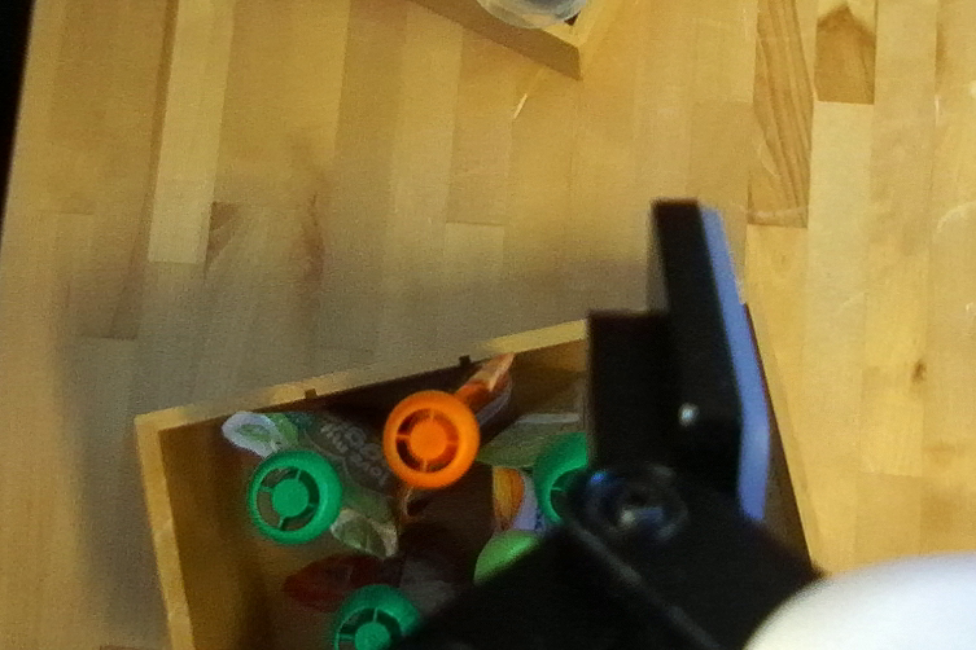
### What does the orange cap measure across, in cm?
3.2 cm or so.

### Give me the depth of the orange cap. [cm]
Roughly 45.8 cm.

